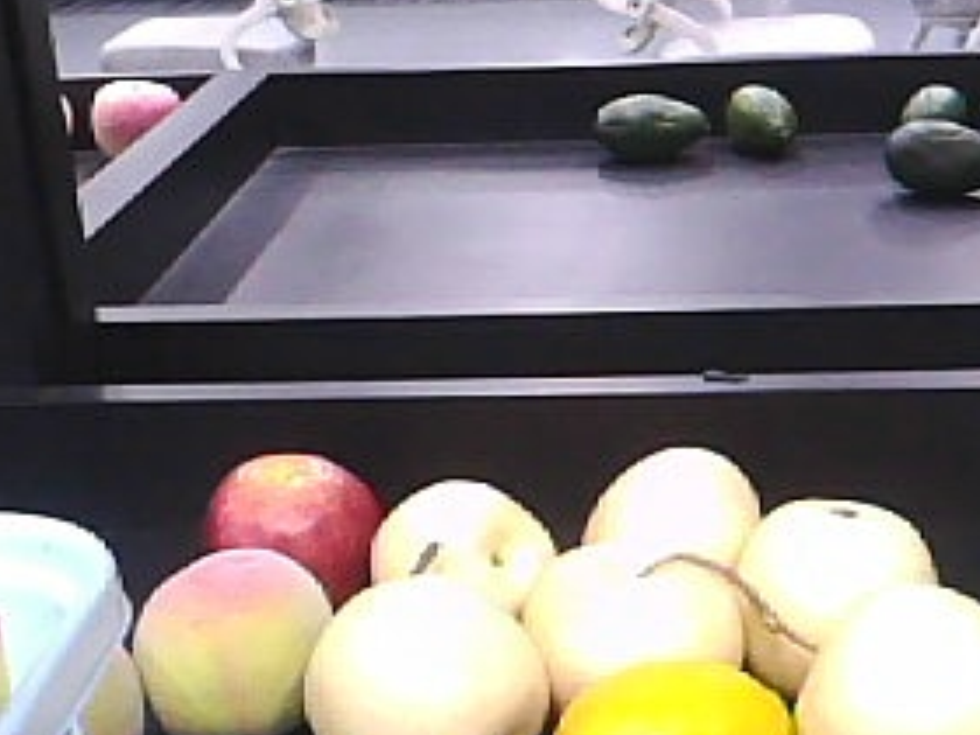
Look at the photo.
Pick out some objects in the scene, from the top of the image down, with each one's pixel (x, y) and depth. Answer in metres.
1. green avocado: [932, 99]; 1.467 m
2. green avocado: [761, 120]; 1.475 m
3. green avocado: [631, 127]; 1.464 m
4. red apple: [313, 509]; 0.722 m

